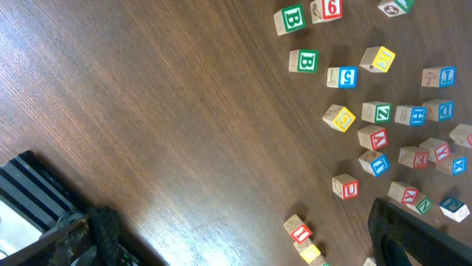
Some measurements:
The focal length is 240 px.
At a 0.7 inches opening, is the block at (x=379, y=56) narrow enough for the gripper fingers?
no
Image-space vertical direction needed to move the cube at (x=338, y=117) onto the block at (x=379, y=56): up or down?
up
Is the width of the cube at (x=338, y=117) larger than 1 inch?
yes
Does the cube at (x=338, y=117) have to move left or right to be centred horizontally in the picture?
left
